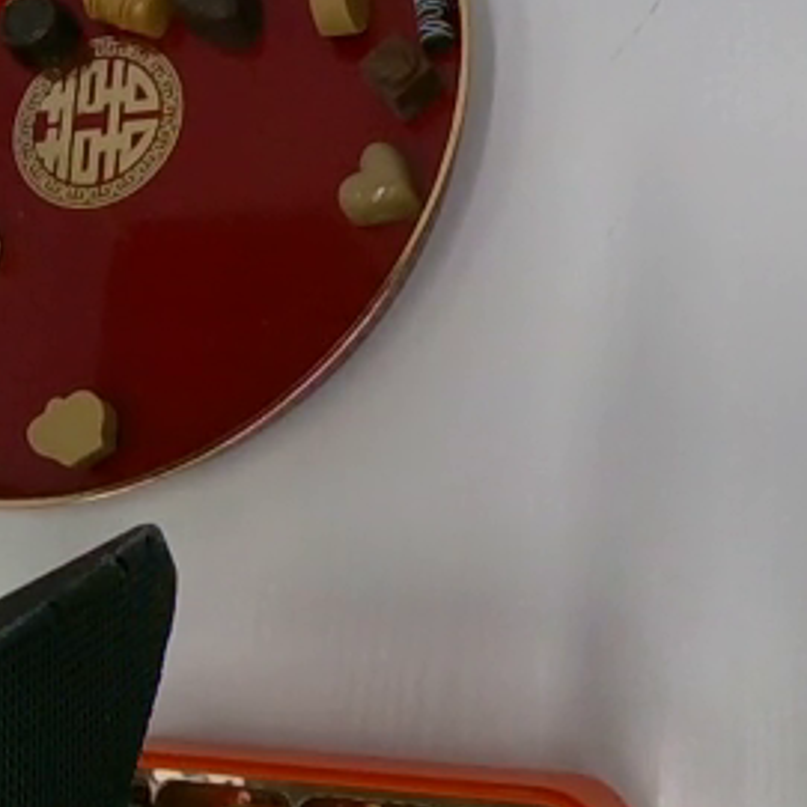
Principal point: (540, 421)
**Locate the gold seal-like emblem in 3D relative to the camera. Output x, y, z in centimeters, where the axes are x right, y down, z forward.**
(-16.7, -11.3, 43.7)

